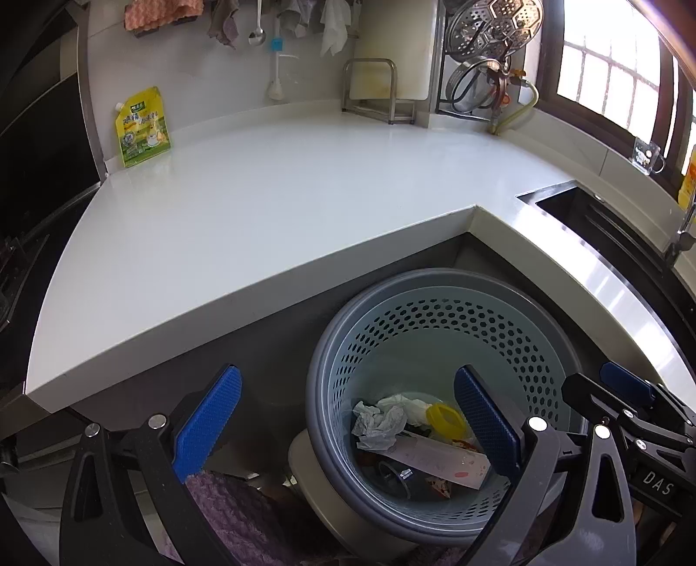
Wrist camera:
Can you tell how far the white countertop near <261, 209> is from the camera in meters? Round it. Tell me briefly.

Somewhere near 0.23 meters.

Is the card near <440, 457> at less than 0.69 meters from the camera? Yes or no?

yes

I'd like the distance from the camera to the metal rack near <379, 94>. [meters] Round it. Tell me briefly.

About 0.52 meters.

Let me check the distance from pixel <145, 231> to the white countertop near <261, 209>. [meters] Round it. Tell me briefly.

The distance is about 0.13 meters.

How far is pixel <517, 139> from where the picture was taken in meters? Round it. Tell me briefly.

That's 0.59 meters.

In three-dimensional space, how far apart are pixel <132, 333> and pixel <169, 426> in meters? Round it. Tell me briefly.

Estimated: 0.11 meters.

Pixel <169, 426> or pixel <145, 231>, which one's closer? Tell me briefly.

It's pixel <169, 426>.

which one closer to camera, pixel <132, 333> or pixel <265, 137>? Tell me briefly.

Pixel <132, 333> is closest.

